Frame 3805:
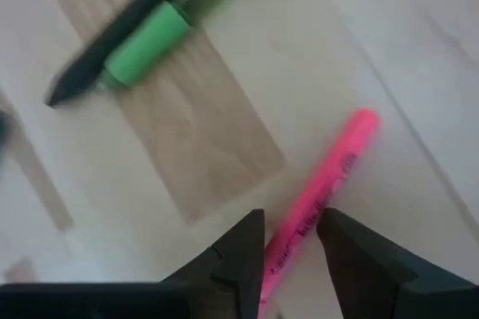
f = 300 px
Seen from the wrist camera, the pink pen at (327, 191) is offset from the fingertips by 0.9 cm right.
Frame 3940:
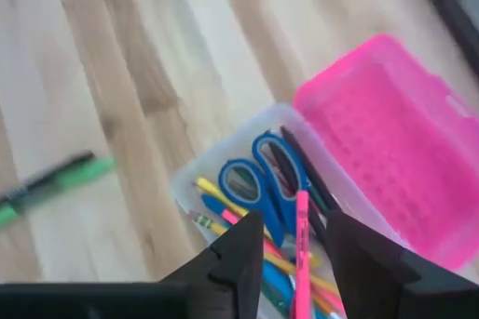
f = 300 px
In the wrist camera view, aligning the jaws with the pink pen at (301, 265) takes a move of 1.8 cm right and 11.1 cm down.
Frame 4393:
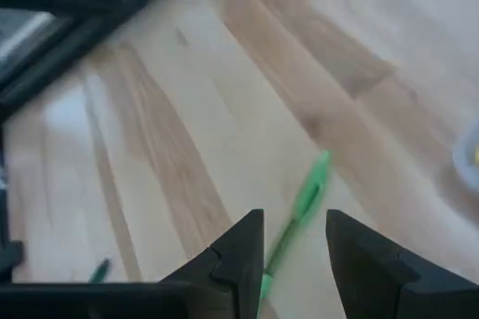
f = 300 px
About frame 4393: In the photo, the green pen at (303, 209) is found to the right of the gripper.
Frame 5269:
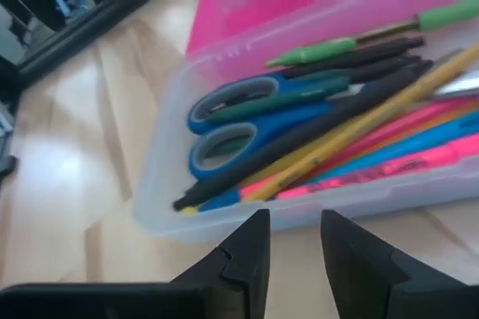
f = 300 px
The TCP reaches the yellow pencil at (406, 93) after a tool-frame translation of 5.6 cm right, 3.9 cm up and 5.2 cm forward.
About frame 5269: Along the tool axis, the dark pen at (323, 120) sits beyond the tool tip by 5.5 cm.
